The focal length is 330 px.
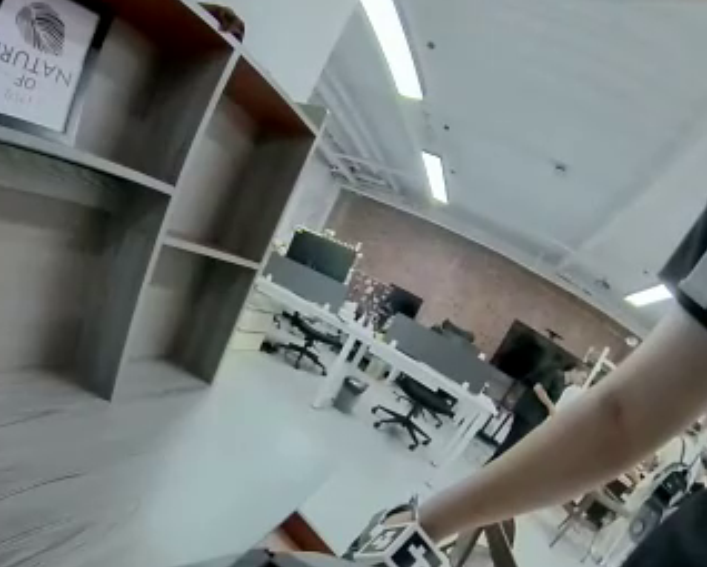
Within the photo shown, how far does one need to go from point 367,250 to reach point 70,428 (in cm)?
501.5

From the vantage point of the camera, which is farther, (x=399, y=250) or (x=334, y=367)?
(x=399, y=250)

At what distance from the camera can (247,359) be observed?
10.063 feet

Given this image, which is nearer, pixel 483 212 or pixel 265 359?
pixel 265 359

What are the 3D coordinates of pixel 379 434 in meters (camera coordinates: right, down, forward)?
(0.282, 1.348, 2.898)

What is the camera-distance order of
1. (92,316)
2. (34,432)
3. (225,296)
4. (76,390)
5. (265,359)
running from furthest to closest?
(265,359), (225,296), (92,316), (76,390), (34,432)

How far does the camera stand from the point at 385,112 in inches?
143.75

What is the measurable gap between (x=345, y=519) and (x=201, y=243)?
5.201 feet

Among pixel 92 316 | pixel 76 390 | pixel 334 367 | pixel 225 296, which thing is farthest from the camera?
pixel 334 367

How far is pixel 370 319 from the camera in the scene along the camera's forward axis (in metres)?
2.90

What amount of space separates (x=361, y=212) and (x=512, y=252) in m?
2.21

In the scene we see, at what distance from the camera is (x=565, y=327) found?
4538mm

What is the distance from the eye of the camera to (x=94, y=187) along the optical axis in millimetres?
411

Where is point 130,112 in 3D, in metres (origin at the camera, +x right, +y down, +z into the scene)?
(-0.311, -0.283, 0.438)

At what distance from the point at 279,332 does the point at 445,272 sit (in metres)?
2.54

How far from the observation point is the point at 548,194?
367.0 cm

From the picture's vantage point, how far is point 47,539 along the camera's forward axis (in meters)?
0.16

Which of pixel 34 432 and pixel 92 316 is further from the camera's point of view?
pixel 92 316

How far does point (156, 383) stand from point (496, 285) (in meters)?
4.89

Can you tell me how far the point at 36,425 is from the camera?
0.917 ft

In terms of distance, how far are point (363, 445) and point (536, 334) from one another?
3301 millimetres

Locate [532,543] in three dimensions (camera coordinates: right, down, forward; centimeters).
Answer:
(180.0, 216.1, 242.5)

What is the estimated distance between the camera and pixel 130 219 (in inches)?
17.36
